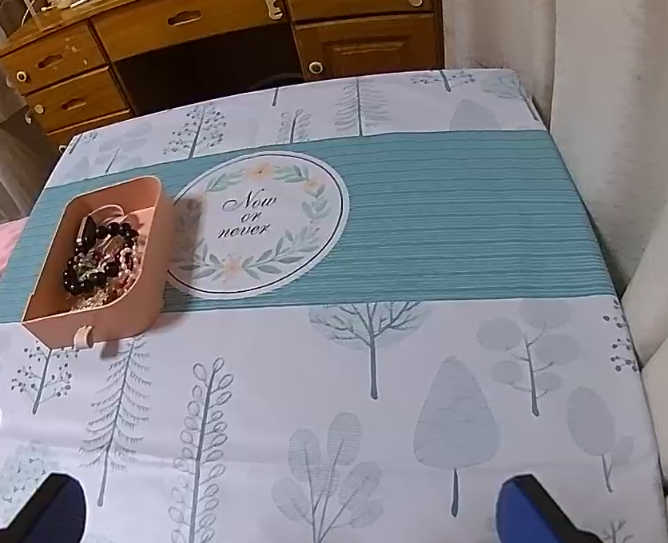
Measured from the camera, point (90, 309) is 385 mm away.
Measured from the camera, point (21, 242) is 549 mm away.
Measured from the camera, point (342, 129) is 561 mm away.
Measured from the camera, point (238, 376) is 378 mm away.
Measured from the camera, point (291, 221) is 477 mm away.
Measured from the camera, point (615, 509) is 267 mm away.
